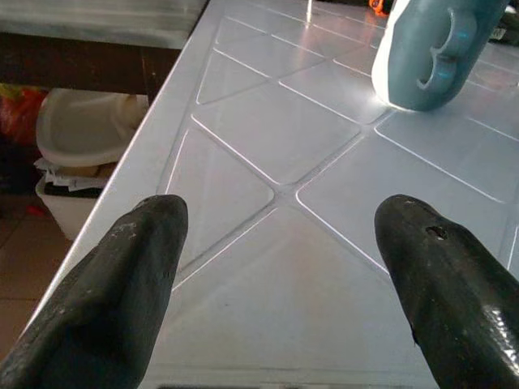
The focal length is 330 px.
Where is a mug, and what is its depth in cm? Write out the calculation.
Pixel: (435, 49)
Edges: (385, 31), (475, 62)
Size in pixels = √((475 − 385)² + (62 − 31)²) = 95 px
Physical size ≈ 7.1 cm
Distance = focal length × physical size / size in pixels = 330 × 7.1 / 95 = 24.7 cm
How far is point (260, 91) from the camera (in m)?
0.28
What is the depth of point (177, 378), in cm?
10.0
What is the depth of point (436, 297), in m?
0.07
